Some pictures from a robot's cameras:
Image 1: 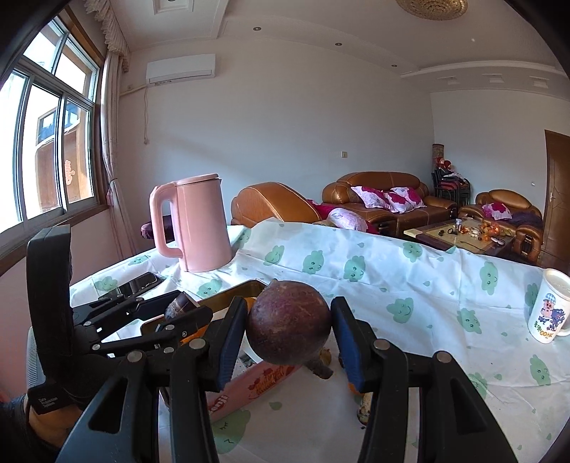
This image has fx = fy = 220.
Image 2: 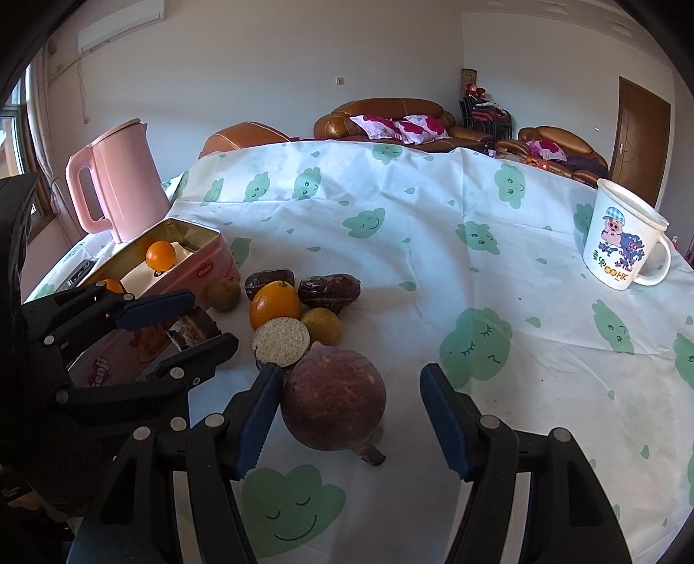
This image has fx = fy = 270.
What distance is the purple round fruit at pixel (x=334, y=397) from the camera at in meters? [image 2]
0.1
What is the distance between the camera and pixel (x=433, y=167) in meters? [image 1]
3.5
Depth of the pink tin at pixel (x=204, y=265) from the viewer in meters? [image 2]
0.2
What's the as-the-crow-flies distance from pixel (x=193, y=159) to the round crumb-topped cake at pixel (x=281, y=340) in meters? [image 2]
2.5
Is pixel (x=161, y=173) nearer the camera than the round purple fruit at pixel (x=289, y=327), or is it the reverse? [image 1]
round purple fruit at pixel (x=289, y=327)
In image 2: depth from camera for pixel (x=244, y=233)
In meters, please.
0.3
